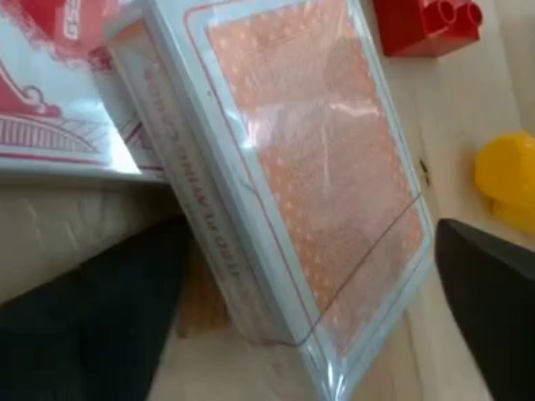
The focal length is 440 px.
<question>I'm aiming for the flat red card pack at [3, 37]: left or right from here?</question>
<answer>Looks like left.</answer>
